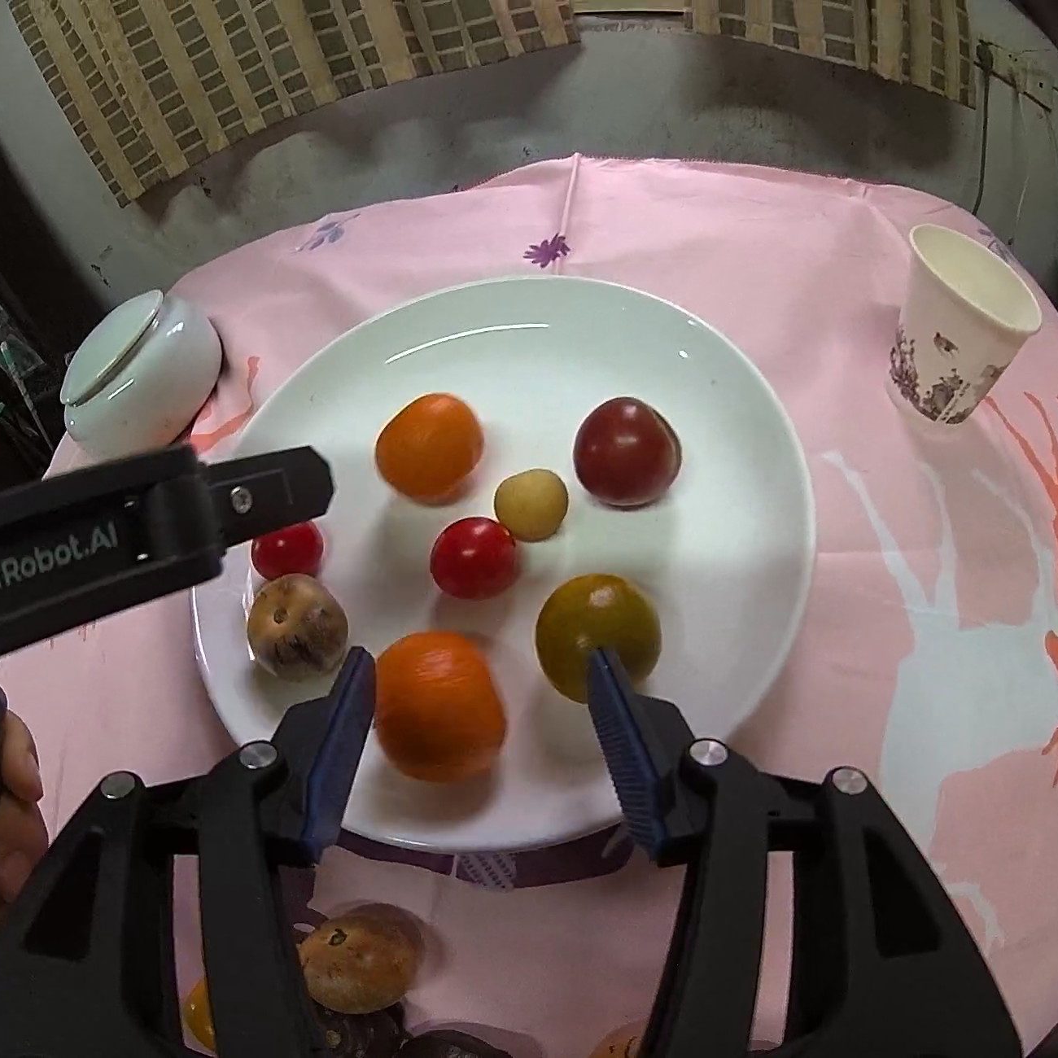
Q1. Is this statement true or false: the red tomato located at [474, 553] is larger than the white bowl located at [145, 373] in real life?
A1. false

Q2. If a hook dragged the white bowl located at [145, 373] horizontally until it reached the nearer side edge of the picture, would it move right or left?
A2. left

